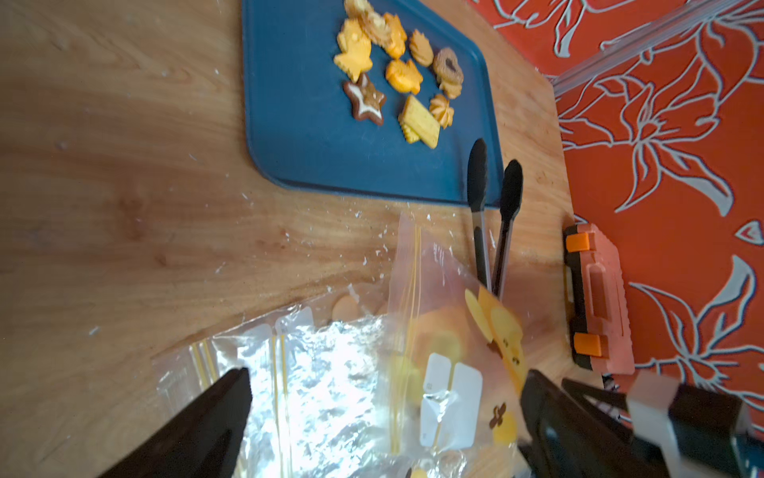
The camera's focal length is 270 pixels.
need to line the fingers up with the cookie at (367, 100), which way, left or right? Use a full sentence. Relative to my fingers, the cookie at (367, 100) is on my left.
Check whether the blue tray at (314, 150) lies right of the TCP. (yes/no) No
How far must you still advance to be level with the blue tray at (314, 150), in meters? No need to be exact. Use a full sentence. Measured along the approach axis, the fingertips are short of the blue tray at (314, 150) by 0.18m.
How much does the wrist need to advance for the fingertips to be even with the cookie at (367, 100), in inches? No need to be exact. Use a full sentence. The along-axis distance from the fingertips to the cookie at (367, 100) works out to 9in.
